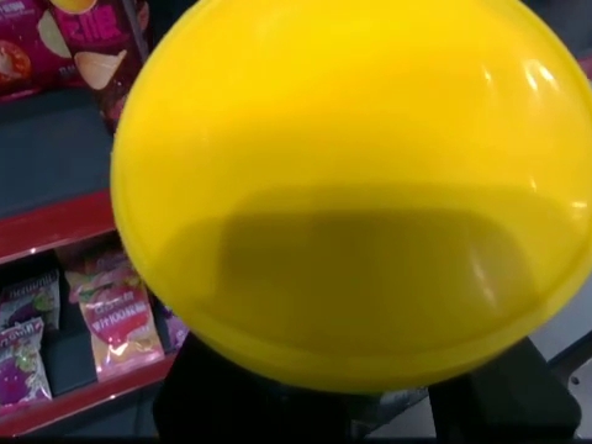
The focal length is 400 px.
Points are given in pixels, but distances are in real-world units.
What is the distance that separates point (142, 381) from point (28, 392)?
0.560 ft

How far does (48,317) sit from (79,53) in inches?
21.88

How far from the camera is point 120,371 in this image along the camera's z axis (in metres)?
0.69

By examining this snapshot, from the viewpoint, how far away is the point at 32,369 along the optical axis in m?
0.68

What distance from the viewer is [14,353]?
2.272ft

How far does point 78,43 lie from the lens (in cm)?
35.7

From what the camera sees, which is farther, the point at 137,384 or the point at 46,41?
the point at 137,384

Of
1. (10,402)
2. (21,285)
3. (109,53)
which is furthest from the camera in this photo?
(21,285)

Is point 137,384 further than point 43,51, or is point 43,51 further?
point 137,384

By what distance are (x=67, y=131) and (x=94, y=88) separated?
90 millimetres

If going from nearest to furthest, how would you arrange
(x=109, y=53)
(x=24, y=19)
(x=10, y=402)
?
(x=109, y=53) < (x=24, y=19) < (x=10, y=402)

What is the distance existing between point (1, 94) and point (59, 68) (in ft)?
0.24

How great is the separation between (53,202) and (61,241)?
0.04 metres

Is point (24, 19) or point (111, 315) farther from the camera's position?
point (111, 315)

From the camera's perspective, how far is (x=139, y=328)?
0.72 meters

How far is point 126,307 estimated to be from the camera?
2.398 feet

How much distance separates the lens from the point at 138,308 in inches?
28.85

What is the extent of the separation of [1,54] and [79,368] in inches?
19.72

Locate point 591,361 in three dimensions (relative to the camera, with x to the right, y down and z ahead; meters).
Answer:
(0.282, 0.134, 0.371)

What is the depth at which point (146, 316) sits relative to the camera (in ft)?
2.40

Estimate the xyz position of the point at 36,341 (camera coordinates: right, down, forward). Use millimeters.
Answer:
(-441, 203, 700)

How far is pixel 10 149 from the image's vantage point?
436 millimetres

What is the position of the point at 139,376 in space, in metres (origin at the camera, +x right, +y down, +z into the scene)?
(-0.268, 0.268, 0.703)
